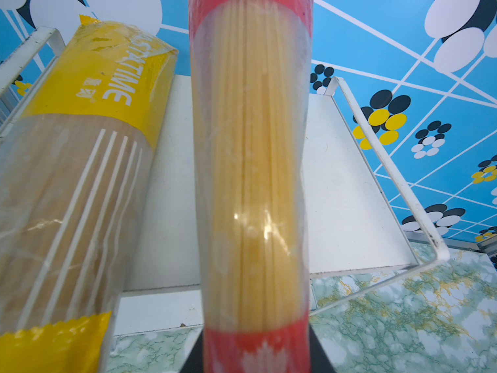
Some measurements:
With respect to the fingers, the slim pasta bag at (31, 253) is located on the left.
